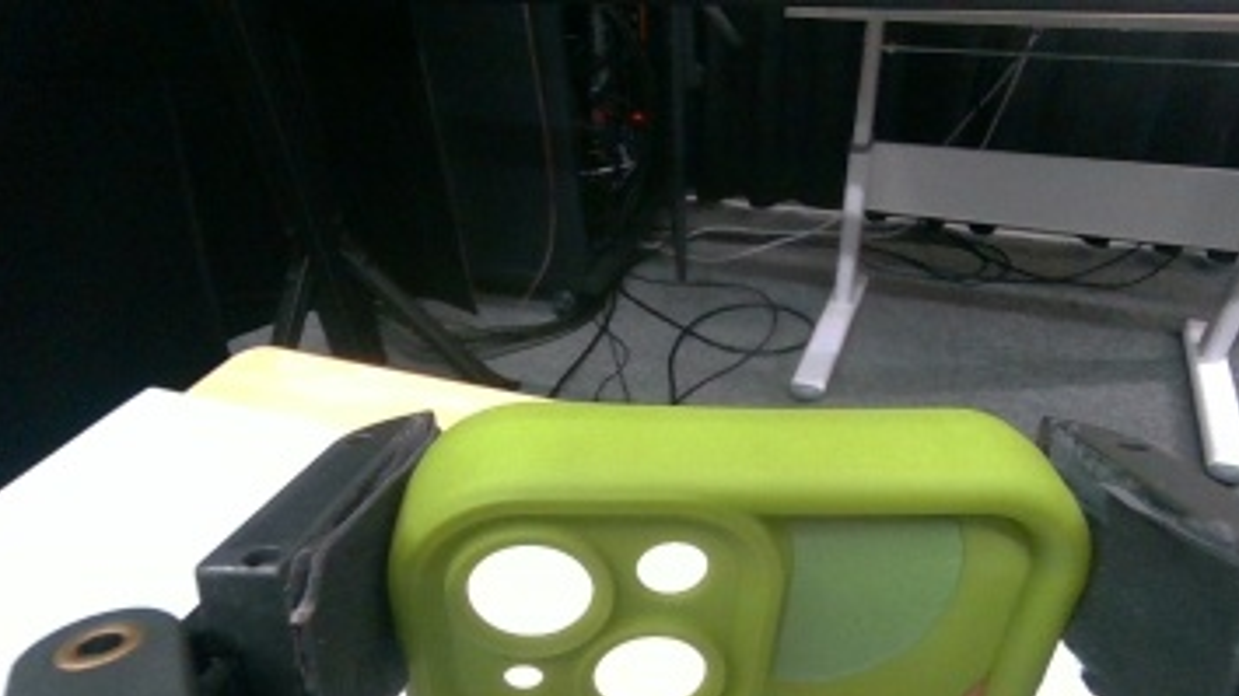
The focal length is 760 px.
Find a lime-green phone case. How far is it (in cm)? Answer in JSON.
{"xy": [733, 603], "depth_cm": 7.7}
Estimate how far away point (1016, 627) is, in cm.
8.2
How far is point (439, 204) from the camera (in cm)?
144.9
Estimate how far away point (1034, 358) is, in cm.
162.8
